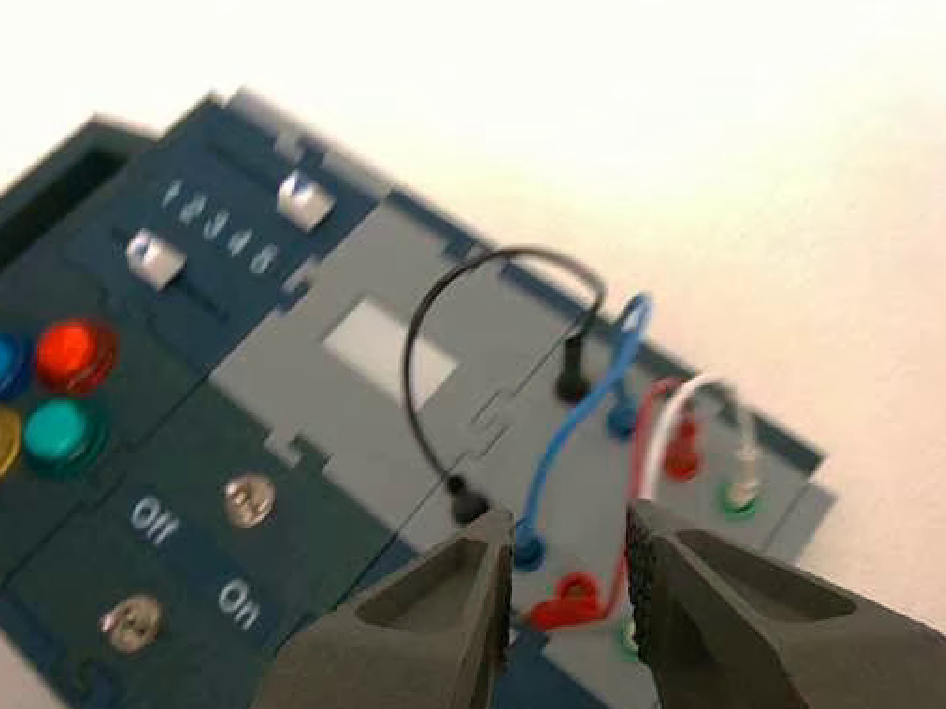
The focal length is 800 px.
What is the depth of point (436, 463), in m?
0.27
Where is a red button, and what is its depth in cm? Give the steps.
Location: (77, 347)
Endpoints: (36, 357), (114, 357)
Size in the image = 114 - 36 = 78 px
Real size ≈ 2.8 cm
Depth = focal length · real size / size in the image = 800 · 2.8 / 78 = 28.7 cm
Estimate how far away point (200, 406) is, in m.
0.29
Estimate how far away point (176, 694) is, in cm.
25.3
